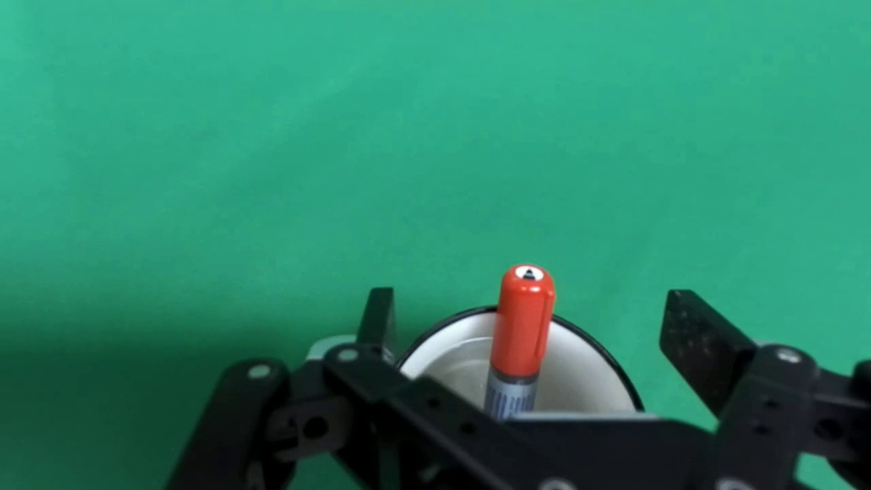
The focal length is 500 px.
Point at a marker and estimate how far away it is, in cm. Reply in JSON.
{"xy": [527, 295], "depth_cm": 15.7}
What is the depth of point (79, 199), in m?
0.268
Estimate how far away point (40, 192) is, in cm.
26.7
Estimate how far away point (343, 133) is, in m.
0.295
